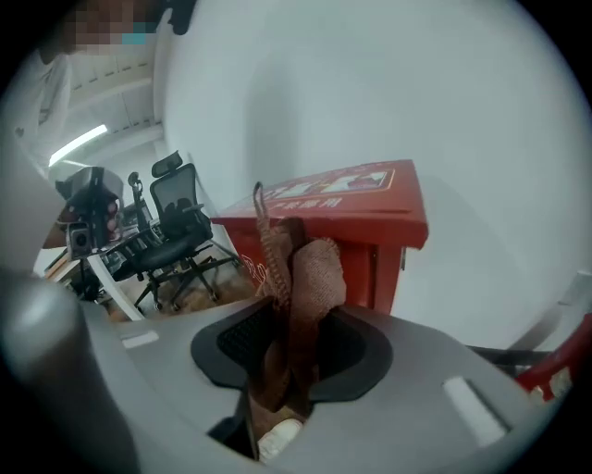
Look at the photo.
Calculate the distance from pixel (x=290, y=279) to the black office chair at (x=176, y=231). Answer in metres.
Just about 1.291 m.

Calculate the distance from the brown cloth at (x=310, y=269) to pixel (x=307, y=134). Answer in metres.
Just about 0.294 m.

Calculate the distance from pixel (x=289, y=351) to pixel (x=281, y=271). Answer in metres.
Just about 0.058 m.

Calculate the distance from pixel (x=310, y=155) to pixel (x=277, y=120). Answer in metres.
Just about 0.128 m.

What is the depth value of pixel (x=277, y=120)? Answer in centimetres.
28.6 cm from the camera.

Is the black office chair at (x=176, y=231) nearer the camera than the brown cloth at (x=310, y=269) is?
No

